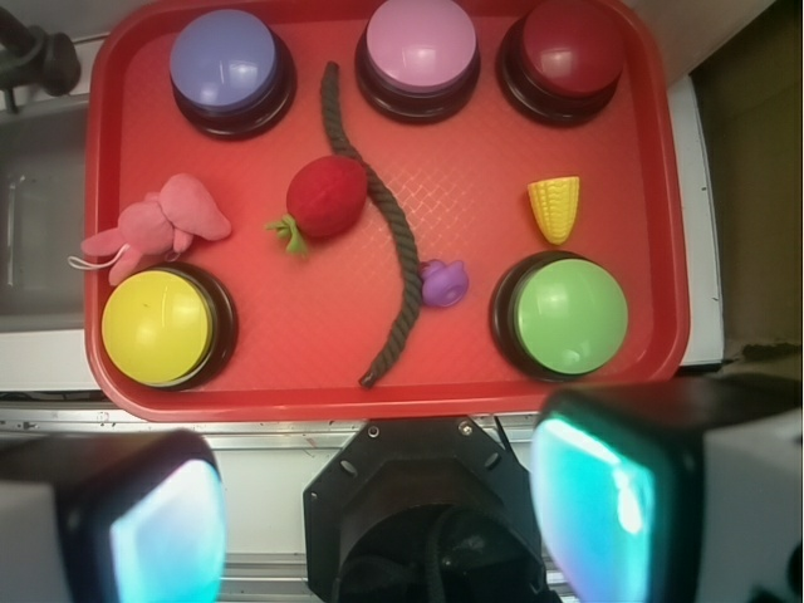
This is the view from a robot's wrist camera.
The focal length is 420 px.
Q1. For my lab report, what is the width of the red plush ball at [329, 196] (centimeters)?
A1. Maybe 5.6 cm.

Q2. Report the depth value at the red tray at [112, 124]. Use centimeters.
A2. Around 29.2 cm.

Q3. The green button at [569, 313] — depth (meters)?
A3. 0.260 m or so.

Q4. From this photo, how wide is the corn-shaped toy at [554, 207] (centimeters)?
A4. I'd say 2.9 cm.

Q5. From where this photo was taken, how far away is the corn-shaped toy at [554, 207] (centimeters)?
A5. That's 27.2 cm.

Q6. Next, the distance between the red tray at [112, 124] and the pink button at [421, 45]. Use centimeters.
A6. Close to 23.1 cm.

